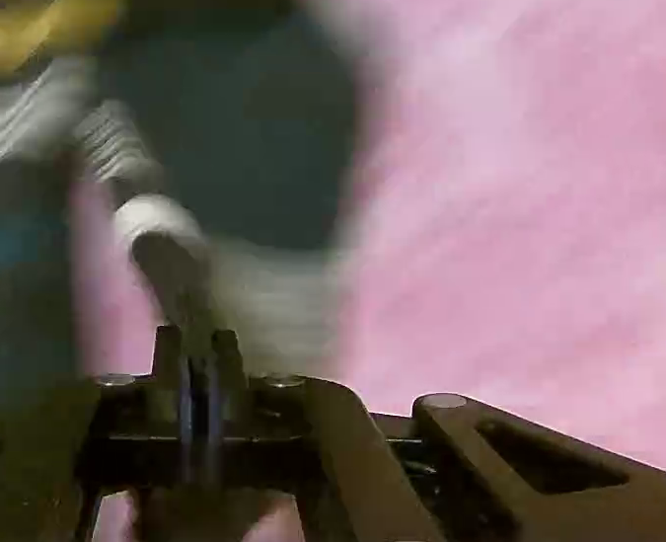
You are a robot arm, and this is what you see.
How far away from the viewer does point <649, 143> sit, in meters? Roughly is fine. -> 0.30 meters
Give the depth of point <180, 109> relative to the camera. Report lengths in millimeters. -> 332 millimeters
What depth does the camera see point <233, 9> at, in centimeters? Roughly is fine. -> 34 centimeters
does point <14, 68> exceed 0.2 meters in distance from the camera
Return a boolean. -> True
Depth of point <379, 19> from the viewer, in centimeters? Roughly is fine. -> 34 centimeters
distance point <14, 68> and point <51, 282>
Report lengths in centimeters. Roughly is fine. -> 12 centimeters
